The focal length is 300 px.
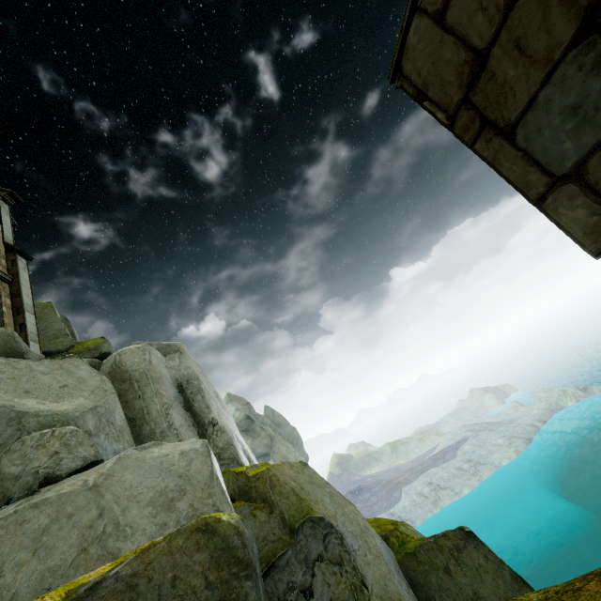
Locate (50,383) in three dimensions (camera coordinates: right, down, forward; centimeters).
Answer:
(-722, 240, 866)

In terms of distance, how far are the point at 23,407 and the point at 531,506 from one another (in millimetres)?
48059

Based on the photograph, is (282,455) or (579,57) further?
(282,455)

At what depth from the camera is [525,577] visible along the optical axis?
99.1 ft

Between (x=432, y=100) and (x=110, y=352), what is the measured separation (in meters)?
21.0

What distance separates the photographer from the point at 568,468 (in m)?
43.9

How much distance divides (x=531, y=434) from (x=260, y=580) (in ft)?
209

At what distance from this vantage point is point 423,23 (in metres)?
1.97

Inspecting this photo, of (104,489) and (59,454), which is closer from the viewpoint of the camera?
(104,489)

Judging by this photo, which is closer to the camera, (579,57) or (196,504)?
(579,57)

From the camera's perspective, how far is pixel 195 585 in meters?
2.04

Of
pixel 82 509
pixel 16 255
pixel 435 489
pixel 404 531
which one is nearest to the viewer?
pixel 82 509

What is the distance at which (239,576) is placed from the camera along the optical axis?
7.17ft

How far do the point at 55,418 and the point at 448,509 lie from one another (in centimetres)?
5139

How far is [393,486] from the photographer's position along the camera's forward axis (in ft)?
170

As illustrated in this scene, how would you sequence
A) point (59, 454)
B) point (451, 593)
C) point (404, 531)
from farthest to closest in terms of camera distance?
point (404, 531)
point (451, 593)
point (59, 454)

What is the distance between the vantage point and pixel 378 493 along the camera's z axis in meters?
53.3

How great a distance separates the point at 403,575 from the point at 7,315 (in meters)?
19.4

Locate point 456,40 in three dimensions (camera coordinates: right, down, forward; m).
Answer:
(0.95, -1.58, 1.83)

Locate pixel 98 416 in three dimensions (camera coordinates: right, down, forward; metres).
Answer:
(-5.60, 3.21, 8.31)

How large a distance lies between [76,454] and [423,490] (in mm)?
53516

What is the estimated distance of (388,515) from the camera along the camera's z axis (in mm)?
45375

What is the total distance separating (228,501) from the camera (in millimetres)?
6020
